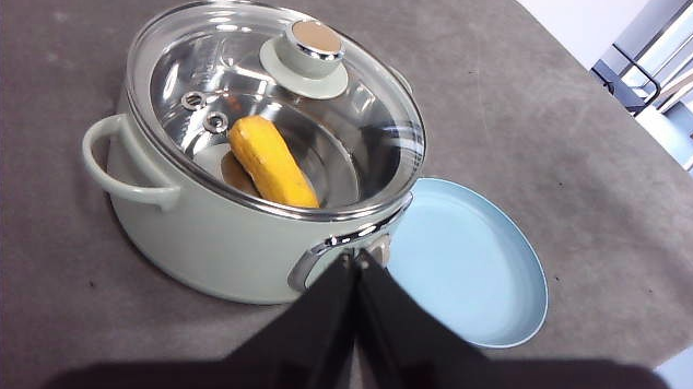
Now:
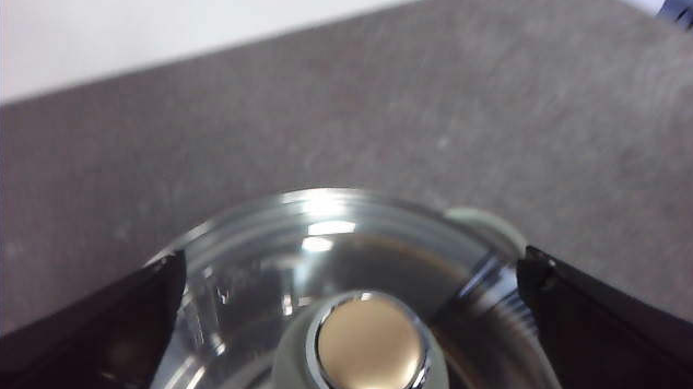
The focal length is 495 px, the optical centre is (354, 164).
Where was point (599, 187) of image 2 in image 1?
[478, 129]
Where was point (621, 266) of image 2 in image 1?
[473, 171]
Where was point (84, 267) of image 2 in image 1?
[109, 44]
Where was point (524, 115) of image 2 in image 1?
[445, 73]
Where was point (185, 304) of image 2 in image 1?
[203, 40]
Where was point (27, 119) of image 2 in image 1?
out of view
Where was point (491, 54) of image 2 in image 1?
[437, 30]
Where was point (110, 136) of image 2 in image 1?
out of view
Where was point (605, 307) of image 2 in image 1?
on the gripper
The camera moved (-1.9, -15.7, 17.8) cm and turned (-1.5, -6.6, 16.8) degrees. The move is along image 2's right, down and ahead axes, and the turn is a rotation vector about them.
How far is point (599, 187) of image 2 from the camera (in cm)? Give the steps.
Same point in image 1: (478, 129)
Lens distortion: small
Corrected for the turn = (478, 129) rotated by (1.5, 6.6, -16.8) degrees = (522, 70)
Disparity in y = 70 - 187 = -117 px
Pixels from centre = 70 - 164 = -94 px
Depth = (focal length × move down - pixels from centre × move ahead) / disparity = (495 × (-15.7) - (-94) × 17.8) / (-117) = (-7771.5 - (-1673.2)) / (-117) = -6098.3 / (-117) = 52.1 cm
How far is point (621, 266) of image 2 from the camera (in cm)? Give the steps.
Same point in image 1: (473, 171)
Lens distortion: small
Corrected for the turn = (473, 171) rotated by (1.5, 6.6, -16.8) degrees = (529, 114)
Disparity in y = 114 - 266 = -152 px
Pixels from centre = 114 - 164 = -50 px
Depth = (focal length × move down - pixels from centre × move ahead) / disparity = (495 × (-15.7) - (-50) × 17.8) / (-152) = (-7771.5 - (-890)) / (-152) = -6881.5 / (-152) = 45.3 cm
